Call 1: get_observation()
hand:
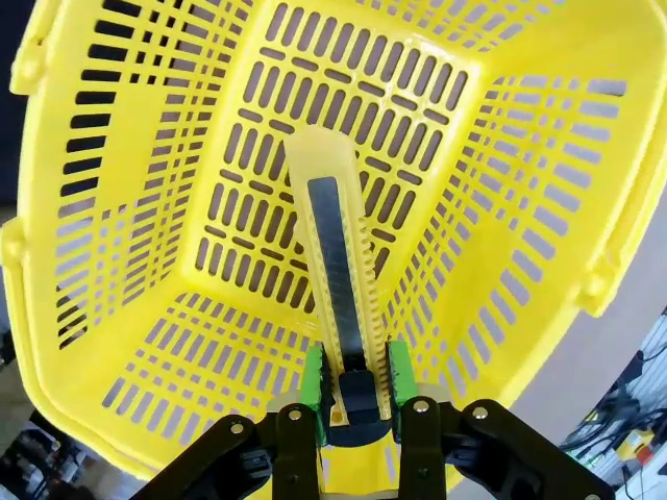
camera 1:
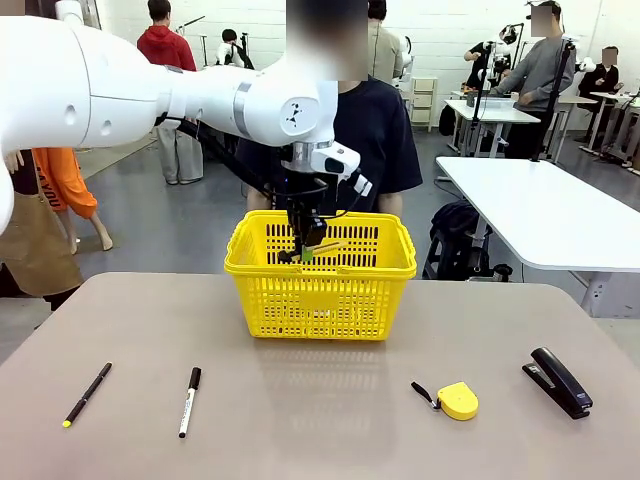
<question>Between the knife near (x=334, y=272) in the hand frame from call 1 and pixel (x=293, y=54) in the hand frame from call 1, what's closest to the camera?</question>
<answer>The knife near (x=334, y=272) in the hand frame from call 1.</answer>
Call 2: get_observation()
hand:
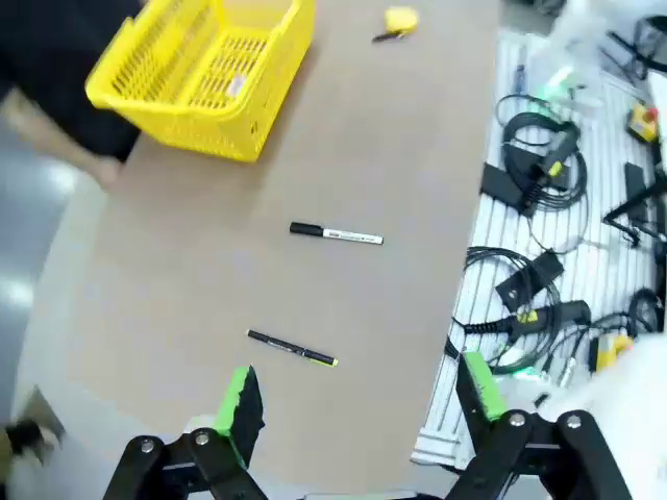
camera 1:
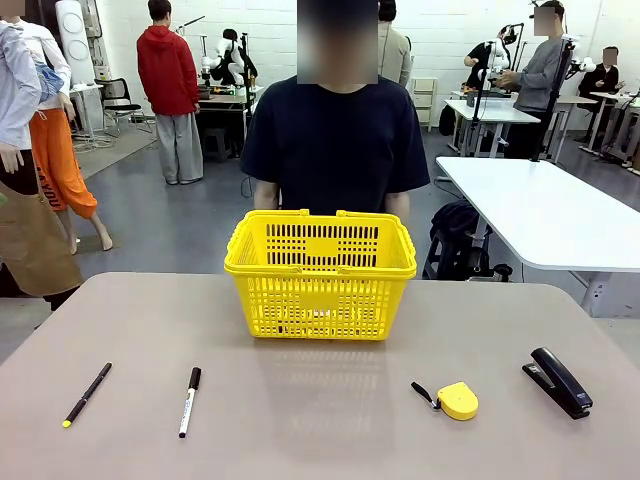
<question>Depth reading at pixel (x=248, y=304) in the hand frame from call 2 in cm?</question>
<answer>53.2 cm.</answer>
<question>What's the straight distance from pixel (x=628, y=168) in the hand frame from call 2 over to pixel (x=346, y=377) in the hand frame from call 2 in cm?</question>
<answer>81.7 cm.</answer>
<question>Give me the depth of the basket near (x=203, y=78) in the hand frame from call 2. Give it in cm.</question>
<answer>62.3 cm.</answer>
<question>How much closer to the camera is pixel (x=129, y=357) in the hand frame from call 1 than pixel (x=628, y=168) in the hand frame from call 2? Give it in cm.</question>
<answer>44.9 cm.</answer>
